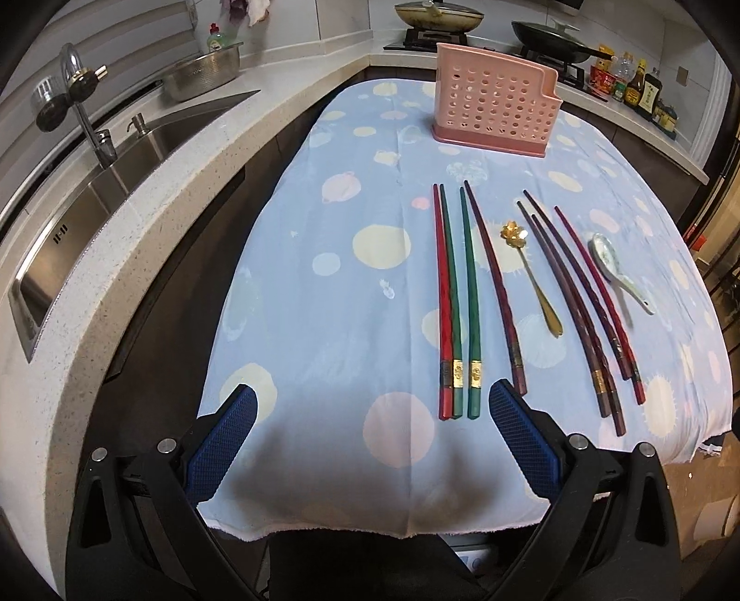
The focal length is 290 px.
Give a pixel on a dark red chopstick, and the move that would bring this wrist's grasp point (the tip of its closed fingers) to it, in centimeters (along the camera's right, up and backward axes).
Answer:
(503,297), offset (10.8, 3.7, -8.2)

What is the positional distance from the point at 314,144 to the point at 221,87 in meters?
0.509

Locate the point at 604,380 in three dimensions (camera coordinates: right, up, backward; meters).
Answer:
(0.192, -0.066, -0.168)

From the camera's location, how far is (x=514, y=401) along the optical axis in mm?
90

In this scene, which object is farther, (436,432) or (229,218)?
(229,218)

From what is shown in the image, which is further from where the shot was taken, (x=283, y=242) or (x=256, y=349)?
(x=283, y=242)

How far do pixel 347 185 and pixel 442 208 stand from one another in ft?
0.348

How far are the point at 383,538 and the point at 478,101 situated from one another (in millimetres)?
466

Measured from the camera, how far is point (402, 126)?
14.86 inches

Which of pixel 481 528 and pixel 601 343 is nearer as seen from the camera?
pixel 481 528

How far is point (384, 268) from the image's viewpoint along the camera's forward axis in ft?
0.768

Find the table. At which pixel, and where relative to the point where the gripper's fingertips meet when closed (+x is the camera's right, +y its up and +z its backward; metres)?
(323, 296), offset (-0.037, 0.038, -0.091)

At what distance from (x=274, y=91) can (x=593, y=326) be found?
1.886 feet

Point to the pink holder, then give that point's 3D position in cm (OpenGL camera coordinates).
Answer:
(494, 110), at (16.8, 25.8, -29.8)

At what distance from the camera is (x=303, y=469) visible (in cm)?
15.4

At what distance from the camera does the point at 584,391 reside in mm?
167

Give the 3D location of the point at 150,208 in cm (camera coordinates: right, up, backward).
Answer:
(-22.3, 9.3, -21.2)

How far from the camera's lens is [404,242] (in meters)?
0.249

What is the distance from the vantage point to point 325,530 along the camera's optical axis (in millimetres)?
138

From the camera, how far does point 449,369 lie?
0.605 feet
